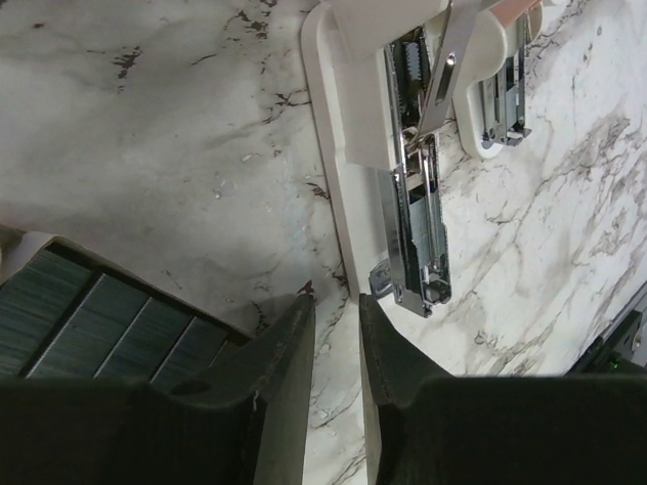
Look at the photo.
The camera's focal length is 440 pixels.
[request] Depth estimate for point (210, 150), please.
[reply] 118 mm
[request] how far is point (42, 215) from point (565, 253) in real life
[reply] 300 mm
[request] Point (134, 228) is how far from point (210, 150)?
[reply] 27 mm
